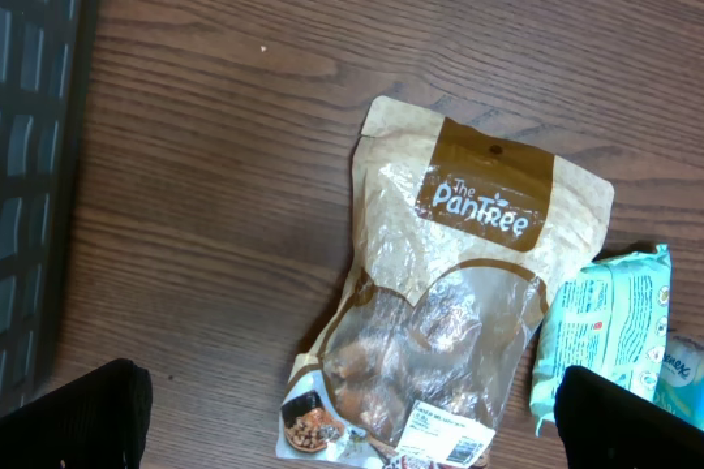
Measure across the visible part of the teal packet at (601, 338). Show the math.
Real size: about 7.6 cm
Edges: (541, 333), (664, 345)
Size in pixels = sqrt((664 - 541)^2 + (345 - 333)^2) = 124 px
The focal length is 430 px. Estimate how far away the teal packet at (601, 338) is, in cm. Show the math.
Depth = focal length * real size / size in pixels = 430 * 7.6 / 124 = 26.4 cm
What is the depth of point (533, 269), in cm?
23.1
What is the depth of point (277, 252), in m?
0.265
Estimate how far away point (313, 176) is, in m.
0.259
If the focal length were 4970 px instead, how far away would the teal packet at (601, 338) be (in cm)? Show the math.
Depth = focal length * real size / size in pixels = 4970 * 7.6 / 124 = 304.6 cm
